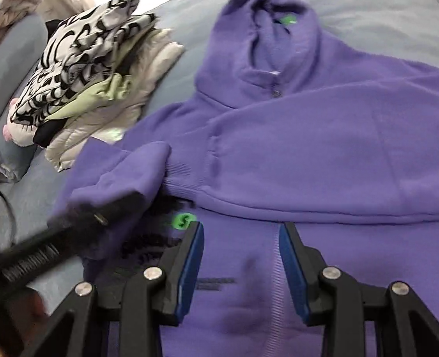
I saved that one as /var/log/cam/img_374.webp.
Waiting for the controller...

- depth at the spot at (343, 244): 163 millimetres.
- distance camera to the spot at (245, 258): 195 millimetres.
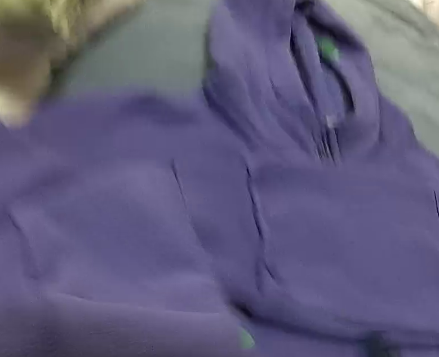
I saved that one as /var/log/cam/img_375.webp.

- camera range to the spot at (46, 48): 224 millimetres.
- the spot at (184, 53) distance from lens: 333 millimetres.
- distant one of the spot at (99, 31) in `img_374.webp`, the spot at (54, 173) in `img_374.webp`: The spot at (54, 173) in `img_374.webp`.
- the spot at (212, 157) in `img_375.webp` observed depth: 242 millimetres.
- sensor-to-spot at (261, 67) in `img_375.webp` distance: 300 millimetres.
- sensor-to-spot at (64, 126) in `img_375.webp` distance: 215 millimetres.
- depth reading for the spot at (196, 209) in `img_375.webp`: 211 millimetres.
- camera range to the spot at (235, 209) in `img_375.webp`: 221 millimetres.
